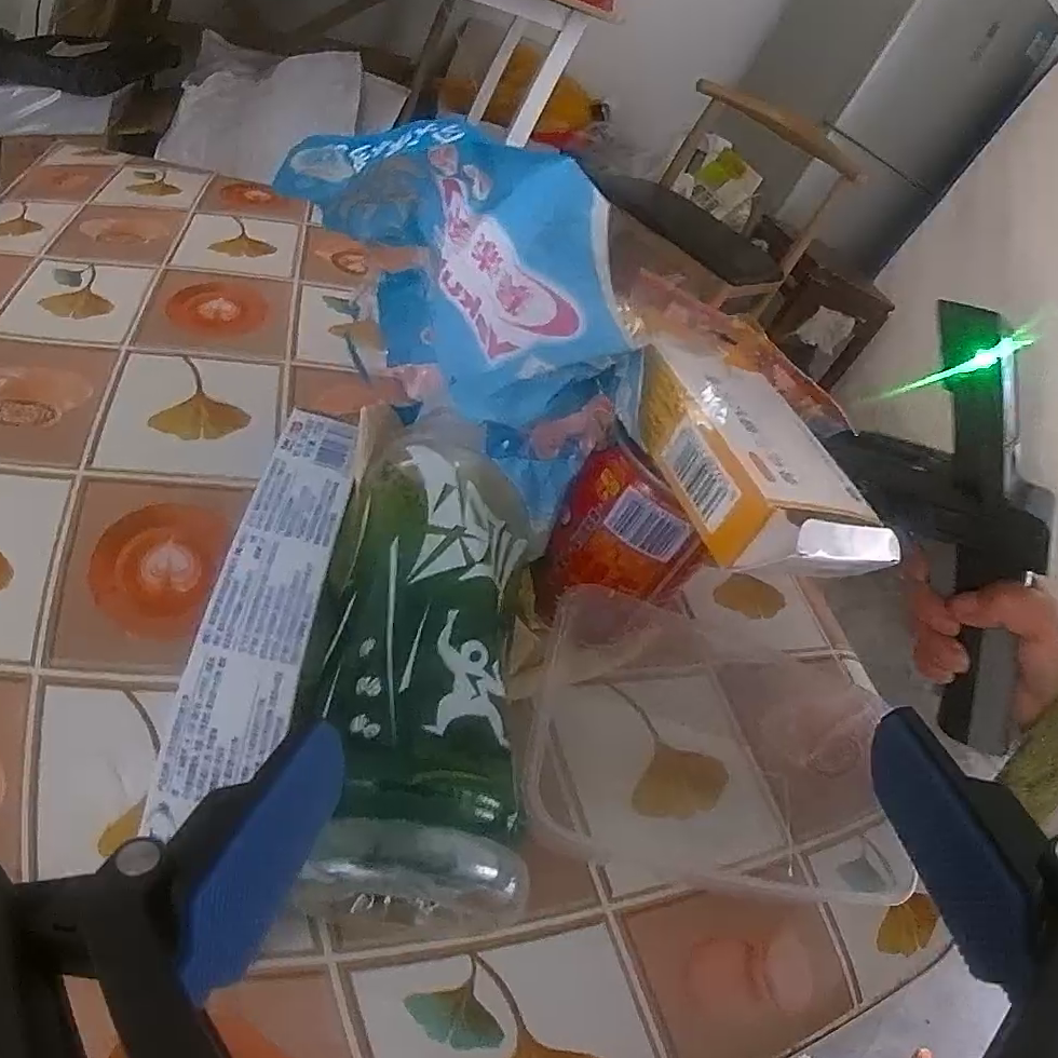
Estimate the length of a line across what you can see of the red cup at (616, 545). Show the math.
Actual span ≈ 5.5 cm
Opposite edges: (575, 484), (653, 600)
Apparent span = sqrt((653 - 575)^2 + (600 - 484)^2) = 140 px
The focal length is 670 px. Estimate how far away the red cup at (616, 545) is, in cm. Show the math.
Depth = focal length * actual span / apparent span = 670 * 5.5 / 140 = 26.3 cm
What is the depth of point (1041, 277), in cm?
140.5
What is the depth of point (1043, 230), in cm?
139.5
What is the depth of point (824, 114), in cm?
160.7
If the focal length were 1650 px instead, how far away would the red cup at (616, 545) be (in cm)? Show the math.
Depth = focal length * actual span / apparent span = 1650 * 5.5 / 140 = 64.8 cm
